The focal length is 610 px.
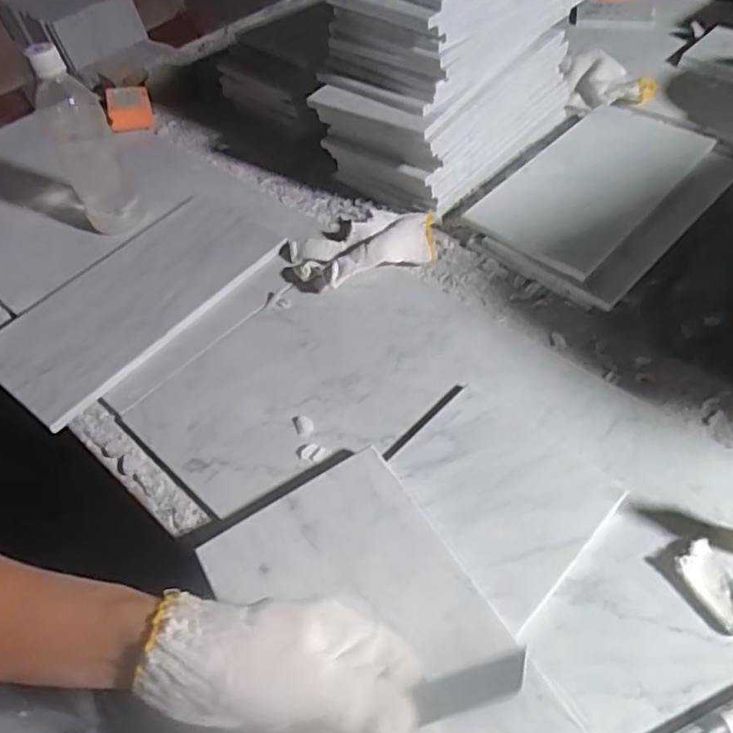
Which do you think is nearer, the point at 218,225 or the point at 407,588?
the point at 407,588

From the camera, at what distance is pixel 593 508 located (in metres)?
0.46

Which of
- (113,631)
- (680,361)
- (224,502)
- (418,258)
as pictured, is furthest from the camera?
(418,258)

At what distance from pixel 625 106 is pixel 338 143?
1.321 feet

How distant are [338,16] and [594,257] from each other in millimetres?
380

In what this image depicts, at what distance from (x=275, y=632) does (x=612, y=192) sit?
58.0 centimetres

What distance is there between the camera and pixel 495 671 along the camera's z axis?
1.025ft

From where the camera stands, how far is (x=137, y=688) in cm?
30.7

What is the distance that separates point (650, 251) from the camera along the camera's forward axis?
62.3 centimetres

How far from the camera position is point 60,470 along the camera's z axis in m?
1.67

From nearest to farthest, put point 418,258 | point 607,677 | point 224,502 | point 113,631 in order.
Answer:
point 113,631 < point 607,677 < point 224,502 < point 418,258

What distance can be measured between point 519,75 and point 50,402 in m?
0.62

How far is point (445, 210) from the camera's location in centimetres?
70.2

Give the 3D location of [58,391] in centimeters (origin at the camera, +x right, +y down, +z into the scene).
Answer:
(-28.6, 2.3, 57.0)

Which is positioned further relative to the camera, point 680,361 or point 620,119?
point 620,119

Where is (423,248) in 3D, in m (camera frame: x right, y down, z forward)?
(0.061, -0.128, 0.654)

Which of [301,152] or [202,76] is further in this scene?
[202,76]

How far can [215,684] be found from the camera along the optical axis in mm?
292

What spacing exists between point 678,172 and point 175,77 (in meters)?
0.79

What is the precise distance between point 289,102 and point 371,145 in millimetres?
190

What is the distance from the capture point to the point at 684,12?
97.5cm

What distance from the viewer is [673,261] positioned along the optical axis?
618mm

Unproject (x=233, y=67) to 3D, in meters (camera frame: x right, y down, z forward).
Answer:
(-0.194, -0.435, 0.866)
